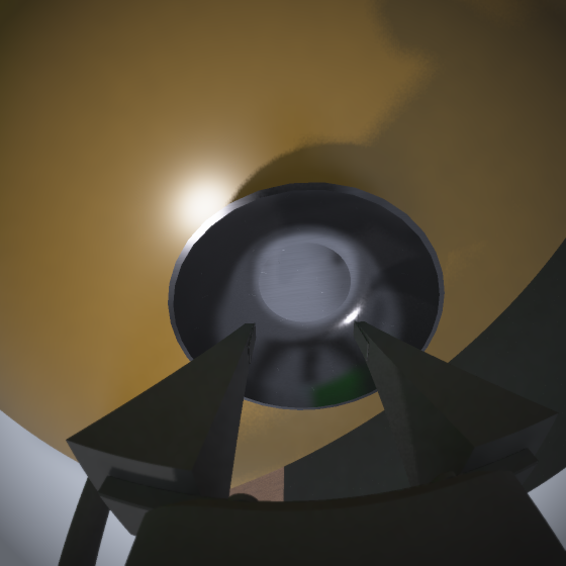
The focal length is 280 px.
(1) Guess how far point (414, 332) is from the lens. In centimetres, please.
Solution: 15.1 centimetres
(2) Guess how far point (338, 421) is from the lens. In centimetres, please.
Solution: 26.6 centimetres
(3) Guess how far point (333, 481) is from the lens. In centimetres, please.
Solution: 63.2 centimetres
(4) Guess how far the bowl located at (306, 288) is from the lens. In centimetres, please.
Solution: 17.6 centimetres
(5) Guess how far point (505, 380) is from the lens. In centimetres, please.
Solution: 40.2 centimetres
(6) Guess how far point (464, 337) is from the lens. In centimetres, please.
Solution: 20.4 centimetres
